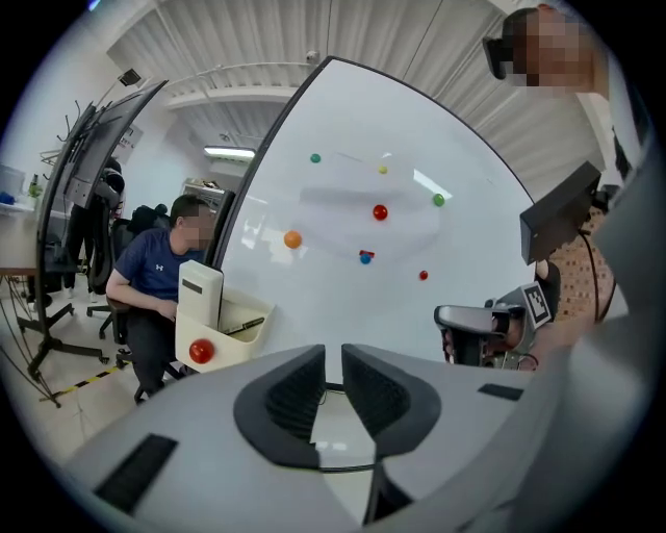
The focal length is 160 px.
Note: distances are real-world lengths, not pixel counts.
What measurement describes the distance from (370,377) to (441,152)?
20.87 inches

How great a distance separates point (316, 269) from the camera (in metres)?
0.298

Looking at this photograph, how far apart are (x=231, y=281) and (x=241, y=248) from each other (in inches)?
2.87

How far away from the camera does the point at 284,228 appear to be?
0.291 m

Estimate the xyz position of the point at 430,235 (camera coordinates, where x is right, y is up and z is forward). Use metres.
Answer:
(0.219, 0.064, 0.319)

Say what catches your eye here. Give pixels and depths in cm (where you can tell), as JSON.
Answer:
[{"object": "white block", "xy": [199, 295]}, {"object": "board", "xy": [343, 293], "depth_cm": 30.1}]

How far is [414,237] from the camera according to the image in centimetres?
31.3

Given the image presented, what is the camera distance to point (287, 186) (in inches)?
11.18

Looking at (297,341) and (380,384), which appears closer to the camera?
(380,384)

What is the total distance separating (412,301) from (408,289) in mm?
30

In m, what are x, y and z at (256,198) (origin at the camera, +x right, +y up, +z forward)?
(-0.154, 0.133, 0.286)

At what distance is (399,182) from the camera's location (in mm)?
305

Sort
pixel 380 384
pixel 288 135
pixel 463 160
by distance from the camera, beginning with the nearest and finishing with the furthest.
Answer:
pixel 380 384 < pixel 288 135 < pixel 463 160

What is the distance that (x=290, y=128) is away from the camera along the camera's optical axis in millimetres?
272

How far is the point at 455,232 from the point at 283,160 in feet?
1.408

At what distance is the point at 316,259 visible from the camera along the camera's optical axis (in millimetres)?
296

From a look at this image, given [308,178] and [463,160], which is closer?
[308,178]

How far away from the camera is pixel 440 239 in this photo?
1.066ft
